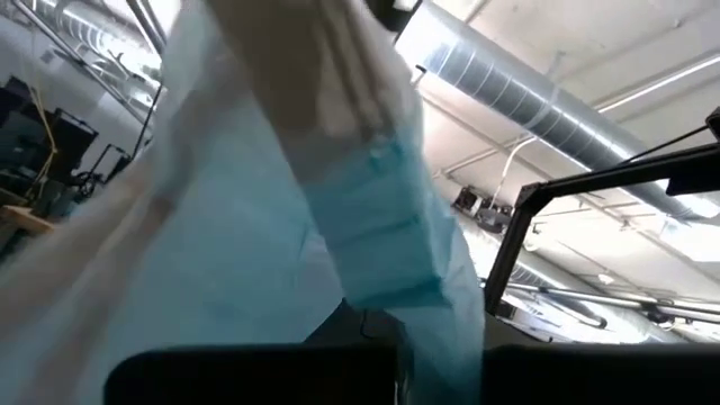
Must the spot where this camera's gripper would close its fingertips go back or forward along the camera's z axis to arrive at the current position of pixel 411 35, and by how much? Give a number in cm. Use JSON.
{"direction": "forward", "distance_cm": 192.1}

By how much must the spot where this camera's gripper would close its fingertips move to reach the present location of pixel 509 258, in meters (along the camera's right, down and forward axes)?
(0.326, 0.099, 0.727)

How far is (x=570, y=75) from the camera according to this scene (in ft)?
7.369

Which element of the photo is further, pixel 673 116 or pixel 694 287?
pixel 694 287

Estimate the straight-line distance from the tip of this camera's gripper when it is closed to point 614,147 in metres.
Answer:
2.491

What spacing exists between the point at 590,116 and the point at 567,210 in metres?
1.833

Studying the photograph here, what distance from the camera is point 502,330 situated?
62mm

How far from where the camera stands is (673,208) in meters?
2.230

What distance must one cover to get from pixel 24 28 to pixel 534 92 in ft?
15.165

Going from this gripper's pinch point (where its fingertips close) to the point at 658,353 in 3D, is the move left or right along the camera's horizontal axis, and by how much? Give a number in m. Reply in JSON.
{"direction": "right", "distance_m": 0.019}

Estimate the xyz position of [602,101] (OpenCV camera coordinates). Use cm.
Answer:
(151.5, -66.4, 228.4)

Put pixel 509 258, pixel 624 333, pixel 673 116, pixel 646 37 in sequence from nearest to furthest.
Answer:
pixel 509 258, pixel 646 37, pixel 673 116, pixel 624 333

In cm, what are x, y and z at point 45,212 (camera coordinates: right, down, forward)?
(-190.5, 3.2, 216.4)

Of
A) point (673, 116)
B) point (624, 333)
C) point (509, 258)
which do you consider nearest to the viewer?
point (509, 258)

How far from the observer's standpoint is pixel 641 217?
10.612ft

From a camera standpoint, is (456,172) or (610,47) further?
(456,172)

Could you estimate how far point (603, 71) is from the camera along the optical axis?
2.113 meters

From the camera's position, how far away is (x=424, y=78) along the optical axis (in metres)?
3.033

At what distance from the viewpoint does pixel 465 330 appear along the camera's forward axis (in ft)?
0.200

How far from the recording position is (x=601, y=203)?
11.000 ft

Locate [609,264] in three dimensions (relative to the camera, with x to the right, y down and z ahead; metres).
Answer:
(2.788, 0.659, 4.090)

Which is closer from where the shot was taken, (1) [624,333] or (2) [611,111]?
(2) [611,111]

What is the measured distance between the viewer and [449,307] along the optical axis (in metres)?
0.069

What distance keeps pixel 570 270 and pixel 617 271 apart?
1.645 ft

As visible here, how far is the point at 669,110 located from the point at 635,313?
2.943m

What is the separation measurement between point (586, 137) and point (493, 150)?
1.330m

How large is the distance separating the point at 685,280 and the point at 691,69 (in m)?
2.826
